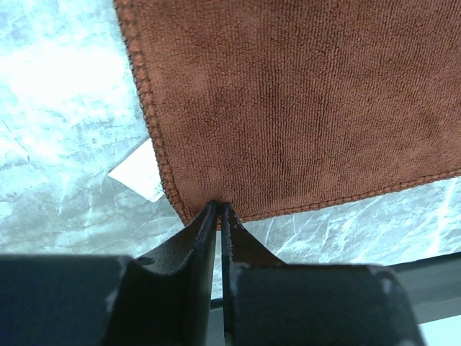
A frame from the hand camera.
what sideways move puts the gripper in line with the white label, in mm? Leave out the unit. Use signs: + is right.
Answer:
-35
If I wanted my jaws lined up with the brown towel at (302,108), how far would I slide sideways, in mm? Leave out the unit. Positive means right.
Answer:
38
How far ahead, along the approach direction, is the brown towel from the gripper fingers, in mm? Leave out the unit.
Answer:
22
